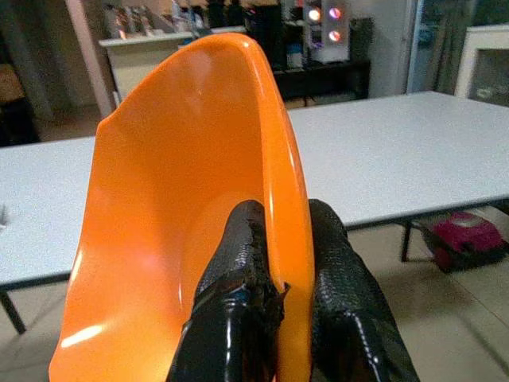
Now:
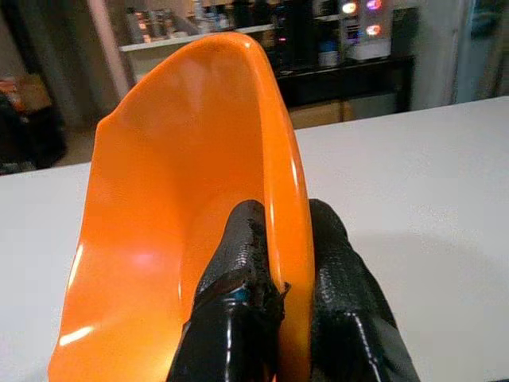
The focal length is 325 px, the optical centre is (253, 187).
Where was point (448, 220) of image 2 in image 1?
[356, 164]
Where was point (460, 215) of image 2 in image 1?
[364, 161]
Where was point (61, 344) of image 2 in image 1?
moved
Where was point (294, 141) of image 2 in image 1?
on the gripper
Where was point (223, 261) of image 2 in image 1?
on the gripper
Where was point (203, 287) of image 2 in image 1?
on the gripper
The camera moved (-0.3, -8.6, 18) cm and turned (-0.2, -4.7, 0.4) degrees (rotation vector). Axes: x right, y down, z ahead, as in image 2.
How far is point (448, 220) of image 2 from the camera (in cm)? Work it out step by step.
Match in image 1: (356, 164)
Lens distortion: small
Corrected for the turn = (356, 164) rotated by (0.2, 4.7, -0.4) degrees = (386, 161)
Parallax in x = 386 - 448 = -62 px
Pixels from centre = 386 - 253 = 133 px
Depth = (focal length * move right - pixels from centre * move ahead) / parallax = (325 * (-0.3) - 133 * 18) / (-62) = (-97.5 - 2394) / (-62) = -2491.5 / (-62) = 40.2 cm
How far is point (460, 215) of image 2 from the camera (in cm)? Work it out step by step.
Match in image 1: (364, 161)
Lens distortion: small
Corrected for the turn = (364, 161) rotated by (0.2, 4.7, -0.4) degrees = (395, 158)
Parallax in x = 395 - 460 = -65 px
Pixels from centre = 395 - 253 = 142 px
Depth = (focal length * move right - pixels from centre * move ahead) / parallax = (325 * (-0.3) - 142 * 18) / (-65) = (-97.5 - 2556) / (-65) = -2653.5 / (-65) = 40.8 cm
